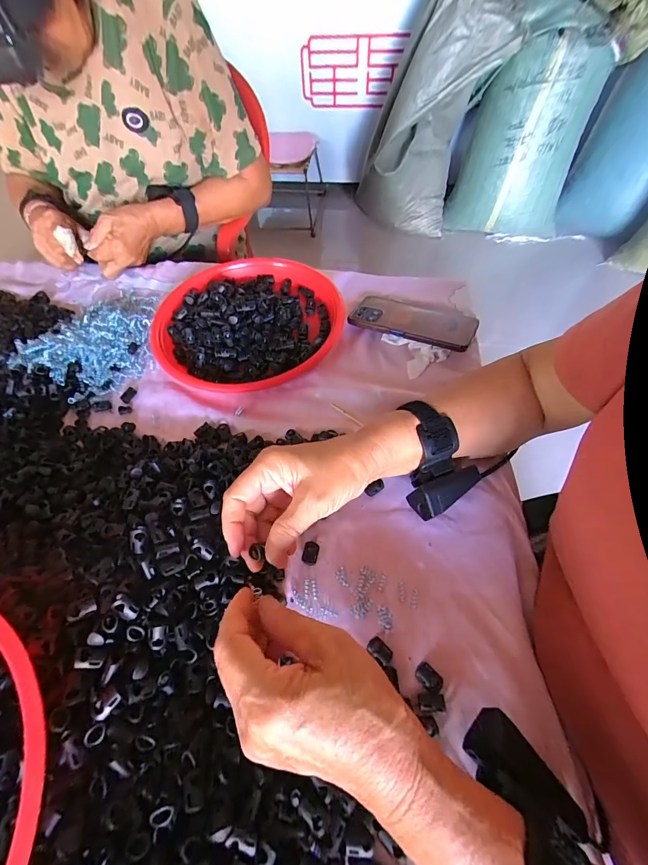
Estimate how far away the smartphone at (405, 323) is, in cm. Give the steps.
Opposite edges: (355, 307), (475, 336)
Real size parallel to the image plane ≈ 16.9 cm
Size in the image = √((475 − 355)² + (336 − 307)²) = 123 px
Focal length ≈ 350 px
Depth = focal length × real size / size in the image = 350 × 16.9 / 123 = 48.1 cm
